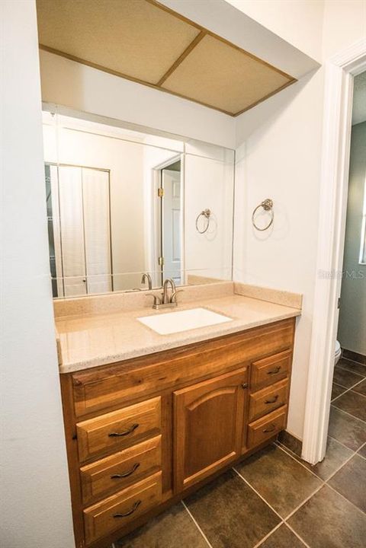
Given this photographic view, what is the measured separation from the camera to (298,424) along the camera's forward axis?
149 centimetres

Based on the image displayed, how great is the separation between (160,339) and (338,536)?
3.79 feet

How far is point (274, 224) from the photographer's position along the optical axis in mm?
1560

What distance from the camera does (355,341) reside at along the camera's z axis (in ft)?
8.25

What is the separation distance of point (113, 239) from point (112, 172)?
39 centimetres

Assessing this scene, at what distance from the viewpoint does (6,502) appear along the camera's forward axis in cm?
74

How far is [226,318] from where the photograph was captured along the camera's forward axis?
134 cm

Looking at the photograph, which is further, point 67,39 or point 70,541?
point 67,39

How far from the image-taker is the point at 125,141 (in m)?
1.43

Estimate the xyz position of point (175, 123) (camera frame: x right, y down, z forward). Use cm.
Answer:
(-5, -96, 154)

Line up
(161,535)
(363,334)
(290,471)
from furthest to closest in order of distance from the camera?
(363,334)
(290,471)
(161,535)

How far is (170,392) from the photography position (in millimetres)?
1029

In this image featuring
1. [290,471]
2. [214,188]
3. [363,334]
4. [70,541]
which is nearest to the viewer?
[70,541]

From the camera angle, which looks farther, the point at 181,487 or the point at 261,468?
the point at 261,468

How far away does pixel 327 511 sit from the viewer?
115 centimetres

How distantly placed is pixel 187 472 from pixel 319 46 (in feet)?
7.10

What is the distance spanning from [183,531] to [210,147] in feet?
7.10

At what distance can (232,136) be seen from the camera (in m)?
1.79

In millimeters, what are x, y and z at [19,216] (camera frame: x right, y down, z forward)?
(-451, -159, 667)

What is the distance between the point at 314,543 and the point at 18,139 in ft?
6.02

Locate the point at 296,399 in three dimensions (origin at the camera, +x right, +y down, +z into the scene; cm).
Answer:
(70, 78, 149)

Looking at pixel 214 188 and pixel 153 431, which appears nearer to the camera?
pixel 153 431

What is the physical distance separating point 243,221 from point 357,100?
53.1 inches
